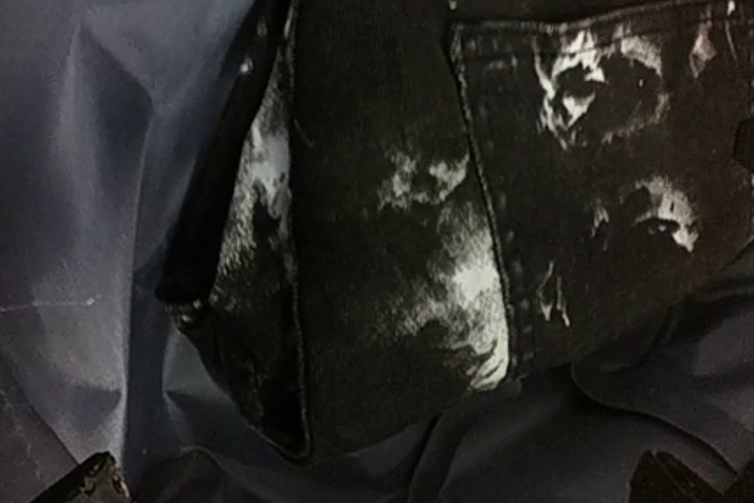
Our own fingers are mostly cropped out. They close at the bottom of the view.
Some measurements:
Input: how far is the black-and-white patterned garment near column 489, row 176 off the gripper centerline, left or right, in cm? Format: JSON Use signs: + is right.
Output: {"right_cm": 2.8}
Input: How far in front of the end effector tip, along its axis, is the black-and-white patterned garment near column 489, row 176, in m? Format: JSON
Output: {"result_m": 0.084}
